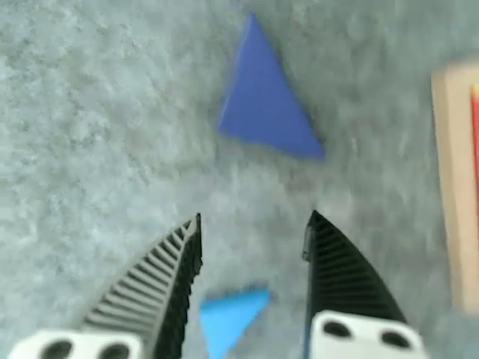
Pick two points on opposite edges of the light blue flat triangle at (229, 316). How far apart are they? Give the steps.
Actual span: about 2.2 cm
Edges: (208, 300), (245, 329)
Span in the image = sqrt((245 - 208)^2 + (329 - 300)^2) = 47 px
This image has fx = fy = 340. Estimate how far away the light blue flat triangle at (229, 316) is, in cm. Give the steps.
Depth = focal length * actual span / span in the image = 340 * 2.2 / 47 = 15.9 cm
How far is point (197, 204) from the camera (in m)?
0.15
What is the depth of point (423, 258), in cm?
16.6
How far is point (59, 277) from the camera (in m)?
0.16
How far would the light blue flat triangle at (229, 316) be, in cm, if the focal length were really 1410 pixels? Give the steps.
Depth = focal length * actual span / span in the image = 1410 * 2.2 / 47 = 66.0 cm
